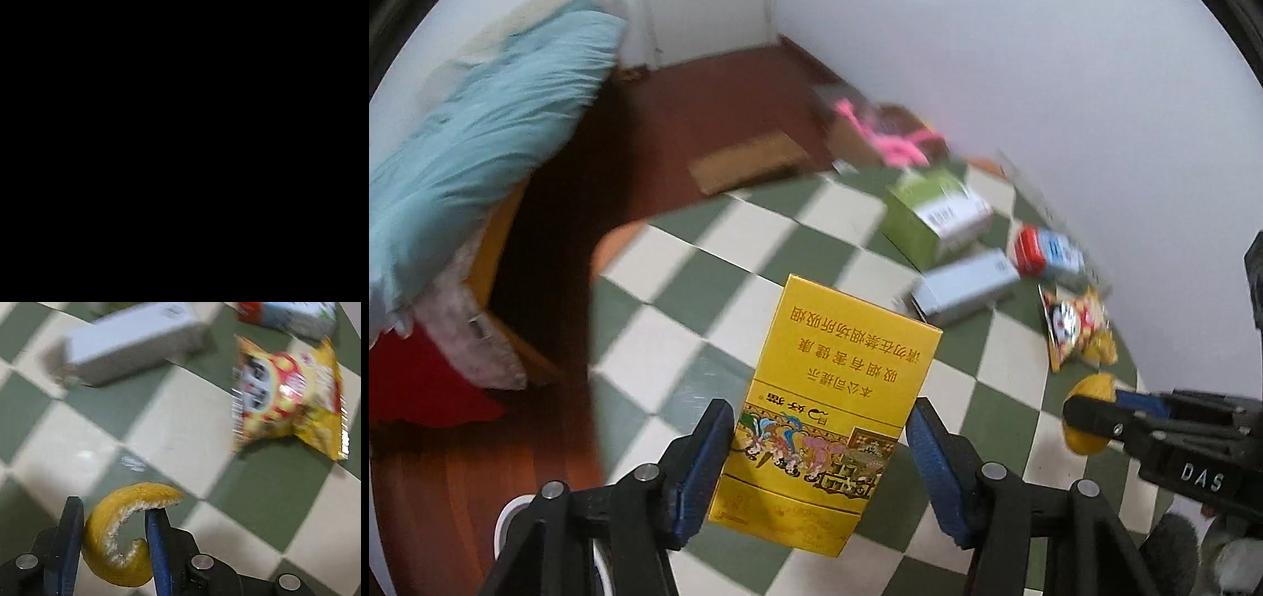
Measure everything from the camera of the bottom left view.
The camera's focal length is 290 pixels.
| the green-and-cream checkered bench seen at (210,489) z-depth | 20.3 centimetres |
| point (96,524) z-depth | 10.6 centimetres |
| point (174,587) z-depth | 7.3 centimetres |
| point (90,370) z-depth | 21.0 centimetres |
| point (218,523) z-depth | 19.7 centimetres |
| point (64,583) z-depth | 7.0 centimetres |
